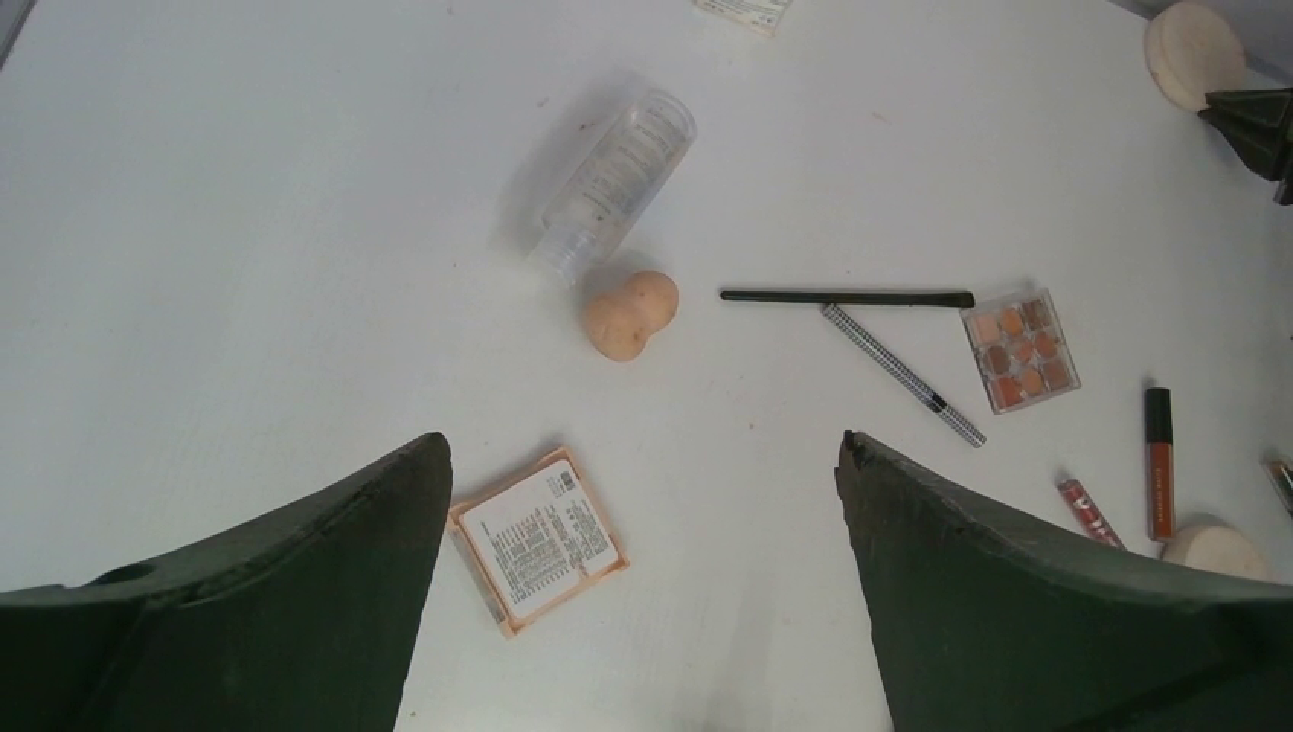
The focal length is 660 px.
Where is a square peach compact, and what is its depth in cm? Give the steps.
Pixel: (1011, 324)
Edge pixels: (1002, 298), (1037, 401)
Size in pixels = √((1037 − 1002)² + (401 − 298)²) = 109 px
Real size ≈ 7.0 cm
Depth = focal length × real size / size in pixels = 660 × 7.0 / 109 = 42.4 cm
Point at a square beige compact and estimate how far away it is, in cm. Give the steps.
Pixel: (535, 540)
Edge pixels: (475, 575), (599, 508)
Size in pixels = √((599 − 475)² + (575 − 508)²) = 141 px
Real size ≈ 6.7 cm
Depth = focal length × real size / size in pixels = 660 × 6.7 / 141 = 31.4 cm
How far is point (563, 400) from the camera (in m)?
0.346
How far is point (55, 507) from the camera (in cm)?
28.1
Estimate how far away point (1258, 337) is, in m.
0.489
